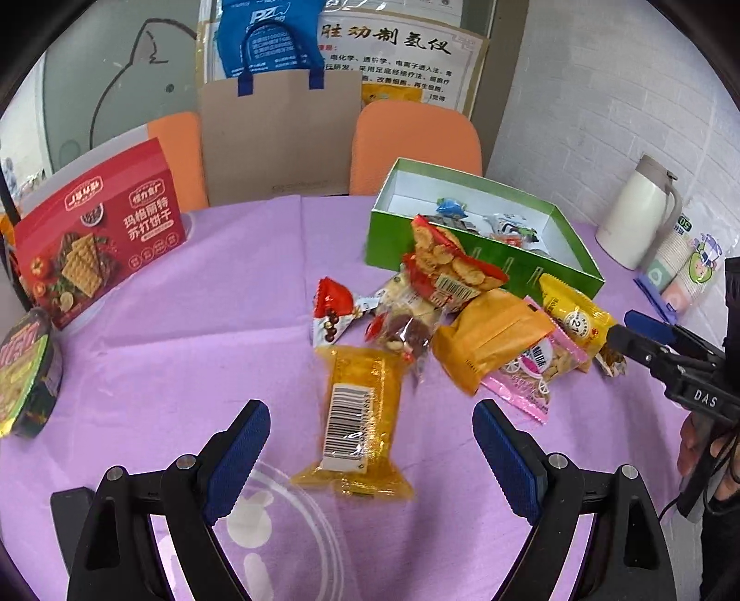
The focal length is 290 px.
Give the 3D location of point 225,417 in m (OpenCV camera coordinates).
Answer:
(-0.107, 0.069, 0.182)

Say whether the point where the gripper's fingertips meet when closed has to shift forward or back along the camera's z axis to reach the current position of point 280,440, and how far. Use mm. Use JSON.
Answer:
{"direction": "forward", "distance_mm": 48}

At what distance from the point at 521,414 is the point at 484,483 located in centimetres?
7.1

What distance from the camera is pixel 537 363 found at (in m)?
0.205

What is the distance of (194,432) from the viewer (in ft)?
0.557

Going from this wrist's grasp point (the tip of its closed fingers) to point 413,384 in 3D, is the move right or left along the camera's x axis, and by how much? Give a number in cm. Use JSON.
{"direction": "right", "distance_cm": 3.4}

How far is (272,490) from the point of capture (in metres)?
0.155

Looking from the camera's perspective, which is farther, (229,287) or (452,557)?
(229,287)

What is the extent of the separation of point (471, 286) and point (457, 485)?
0.486 feet

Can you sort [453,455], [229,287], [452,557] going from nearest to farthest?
1. [452,557]
2. [453,455]
3. [229,287]

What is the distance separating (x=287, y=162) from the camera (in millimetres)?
638

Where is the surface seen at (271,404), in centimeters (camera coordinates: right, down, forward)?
(-7.3, 5.9, 19.5)

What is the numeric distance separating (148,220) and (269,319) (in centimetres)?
21.4

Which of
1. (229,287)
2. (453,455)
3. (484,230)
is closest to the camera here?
(453,455)

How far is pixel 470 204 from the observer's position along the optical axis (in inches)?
16.50

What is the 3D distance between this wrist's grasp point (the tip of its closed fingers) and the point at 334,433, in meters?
0.034

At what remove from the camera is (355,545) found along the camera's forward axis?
0.139 m

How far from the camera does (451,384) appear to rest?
22.3cm

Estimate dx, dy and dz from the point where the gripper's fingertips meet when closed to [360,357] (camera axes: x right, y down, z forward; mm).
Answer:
(-7, -14, 51)

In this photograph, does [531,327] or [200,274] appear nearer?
[531,327]

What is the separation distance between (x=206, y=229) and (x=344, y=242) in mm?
198

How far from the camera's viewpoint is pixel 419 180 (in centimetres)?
40.9

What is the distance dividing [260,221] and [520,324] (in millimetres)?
334

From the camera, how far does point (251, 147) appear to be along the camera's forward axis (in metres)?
0.574

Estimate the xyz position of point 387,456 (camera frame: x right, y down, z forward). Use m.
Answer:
(0.009, 0.074, 0.148)

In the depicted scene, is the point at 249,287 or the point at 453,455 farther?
the point at 249,287

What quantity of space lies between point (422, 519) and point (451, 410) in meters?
0.087
